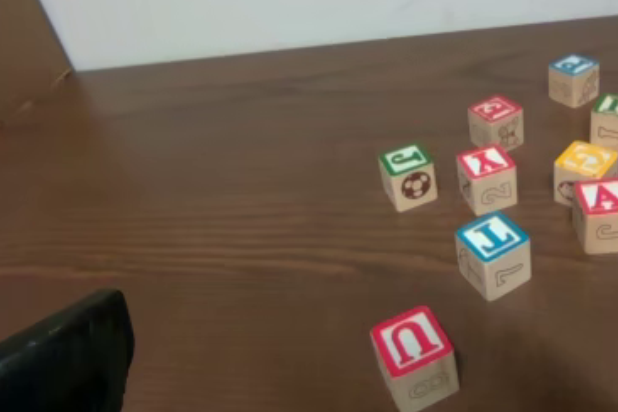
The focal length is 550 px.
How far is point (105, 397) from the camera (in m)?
0.088
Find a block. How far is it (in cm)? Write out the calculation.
Pixel: (411, 345)
Edge pixels: (382, 375), (449, 344)
Span in the image = √((449 - 382)² + (375 - 344)²) = 74 px
True span ≈ 3.2 cm
Depth = focal length × true span / span in the image = 550 × 3.2 / 74 = 23.8 cm
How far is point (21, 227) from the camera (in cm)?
43.0
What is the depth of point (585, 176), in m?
0.326
